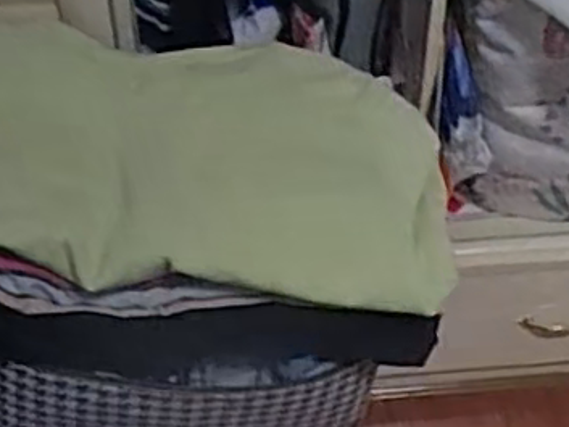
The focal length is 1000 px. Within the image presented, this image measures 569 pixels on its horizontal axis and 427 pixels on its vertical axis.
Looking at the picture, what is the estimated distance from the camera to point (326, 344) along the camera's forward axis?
3.051 ft

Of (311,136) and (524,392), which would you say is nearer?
(311,136)

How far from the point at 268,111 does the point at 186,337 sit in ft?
0.756

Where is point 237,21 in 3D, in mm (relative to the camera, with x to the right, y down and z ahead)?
(-67, -273, 1445)

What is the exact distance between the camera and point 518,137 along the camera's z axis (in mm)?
1310

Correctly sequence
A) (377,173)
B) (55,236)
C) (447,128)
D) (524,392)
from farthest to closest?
(524,392)
(447,128)
(377,173)
(55,236)

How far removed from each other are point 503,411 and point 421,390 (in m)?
0.129

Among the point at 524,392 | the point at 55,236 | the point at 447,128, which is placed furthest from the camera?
the point at 524,392

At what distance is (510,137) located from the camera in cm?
131.1

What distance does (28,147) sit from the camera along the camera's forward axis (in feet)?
3.086

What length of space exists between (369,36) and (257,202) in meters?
0.550

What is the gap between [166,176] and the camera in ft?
3.055

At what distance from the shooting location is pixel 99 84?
0.995m

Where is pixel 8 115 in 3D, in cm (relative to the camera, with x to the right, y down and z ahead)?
(-26.2, -9.3, 95.9)

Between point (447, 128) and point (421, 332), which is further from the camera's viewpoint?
point (447, 128)

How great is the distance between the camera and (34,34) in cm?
103.1

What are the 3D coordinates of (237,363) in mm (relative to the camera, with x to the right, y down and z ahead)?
(-46, 147, 976)

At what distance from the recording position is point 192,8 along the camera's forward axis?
1.337 m

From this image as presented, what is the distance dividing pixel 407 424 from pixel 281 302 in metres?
0.704

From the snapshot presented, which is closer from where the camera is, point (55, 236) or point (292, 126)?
point (55, 236)

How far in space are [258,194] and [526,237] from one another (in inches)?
22.84

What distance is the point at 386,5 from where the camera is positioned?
1346 mm

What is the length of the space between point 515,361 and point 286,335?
70.5 cm
